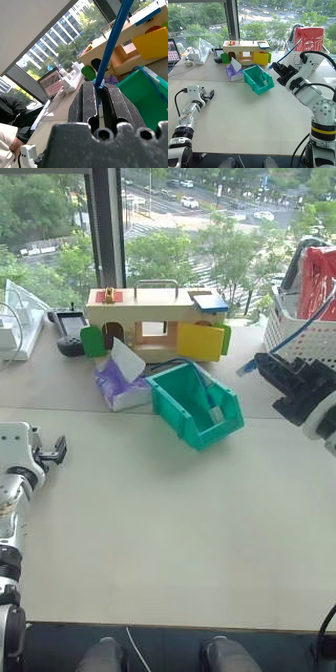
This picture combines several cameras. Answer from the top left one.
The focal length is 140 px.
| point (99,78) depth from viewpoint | 0.096 metres |
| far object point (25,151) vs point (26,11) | point (26,11) |
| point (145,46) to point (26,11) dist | 0.827 metres |
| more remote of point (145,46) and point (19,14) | point (19,14) |
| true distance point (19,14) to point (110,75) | 0.788 metres |
